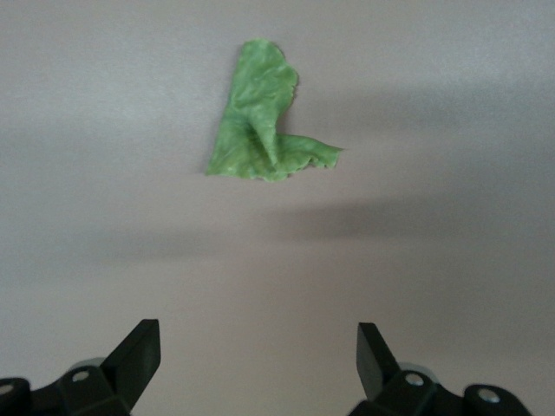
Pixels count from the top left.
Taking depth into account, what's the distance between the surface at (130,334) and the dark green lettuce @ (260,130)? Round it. Around 18 centimetres, point to point.
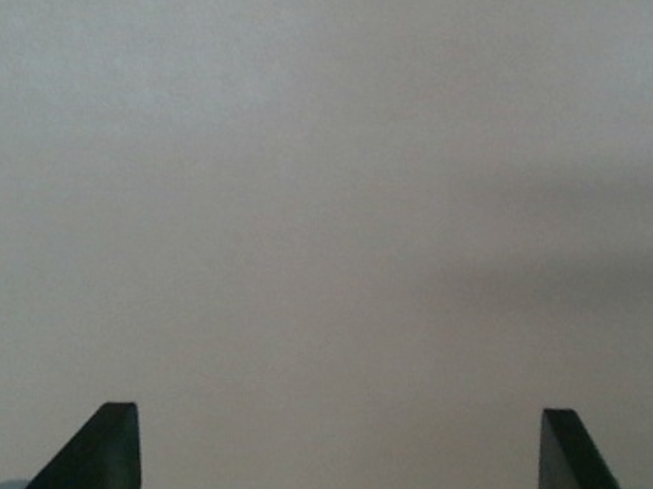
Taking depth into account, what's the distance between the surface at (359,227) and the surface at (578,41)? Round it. Around 25 centimetres, point to point.
